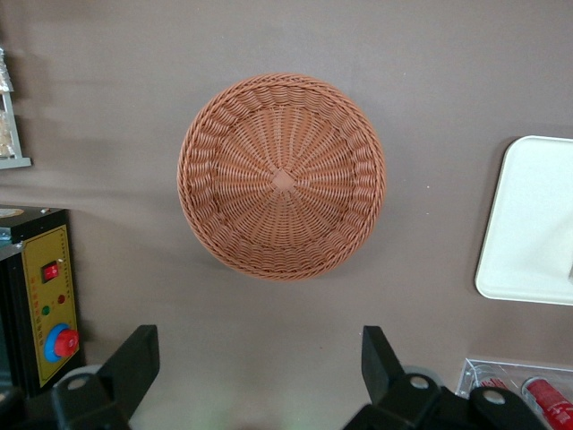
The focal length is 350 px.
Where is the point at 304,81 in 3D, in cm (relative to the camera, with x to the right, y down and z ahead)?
(2.1, -18.2, 45.7)

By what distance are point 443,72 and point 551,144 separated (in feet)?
0.657

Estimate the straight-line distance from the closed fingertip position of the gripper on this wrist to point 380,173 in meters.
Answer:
0.365

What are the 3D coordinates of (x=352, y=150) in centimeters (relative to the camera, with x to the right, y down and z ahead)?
(9.3, -10.1, 51.0)

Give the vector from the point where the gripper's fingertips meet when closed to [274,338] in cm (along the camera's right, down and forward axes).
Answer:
(-1.4, 15.7, 44.9)

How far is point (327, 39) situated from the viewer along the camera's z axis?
0.494 m

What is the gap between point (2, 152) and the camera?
515mm

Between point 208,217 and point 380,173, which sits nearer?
point 380,173

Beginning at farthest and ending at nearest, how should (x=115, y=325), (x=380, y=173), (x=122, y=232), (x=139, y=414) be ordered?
(x=139, y=414), (x=115, y=325), (x=122, y=232), (x=380, y=173)

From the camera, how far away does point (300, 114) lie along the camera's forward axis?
508 millimetres

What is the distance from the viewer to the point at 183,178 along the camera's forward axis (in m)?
0.488

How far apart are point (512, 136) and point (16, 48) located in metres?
0.745

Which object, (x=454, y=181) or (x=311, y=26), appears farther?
(x=454, y=181)

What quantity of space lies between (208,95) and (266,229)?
0.220 meters

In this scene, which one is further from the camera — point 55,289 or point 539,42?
point 55,289

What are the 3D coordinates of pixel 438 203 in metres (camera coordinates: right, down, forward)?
(0.236, -0.025, 0.547)

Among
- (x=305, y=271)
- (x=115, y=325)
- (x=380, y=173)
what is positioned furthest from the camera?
(x=115, y=325)

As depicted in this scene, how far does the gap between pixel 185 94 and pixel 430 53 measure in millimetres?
361

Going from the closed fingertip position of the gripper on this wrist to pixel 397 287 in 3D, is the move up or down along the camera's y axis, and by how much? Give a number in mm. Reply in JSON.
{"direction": "down", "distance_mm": 61}

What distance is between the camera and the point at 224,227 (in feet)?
1.782

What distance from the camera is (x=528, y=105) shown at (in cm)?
50.9

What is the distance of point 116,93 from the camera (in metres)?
0.518

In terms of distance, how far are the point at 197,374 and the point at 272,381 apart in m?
0.139

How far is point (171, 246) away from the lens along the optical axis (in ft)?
1.886

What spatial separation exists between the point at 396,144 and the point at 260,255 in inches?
10.58

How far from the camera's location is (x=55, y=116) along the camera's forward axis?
52.7 centimetres

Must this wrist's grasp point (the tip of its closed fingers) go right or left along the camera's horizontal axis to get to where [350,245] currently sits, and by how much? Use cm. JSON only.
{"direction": "right", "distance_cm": 10.1}
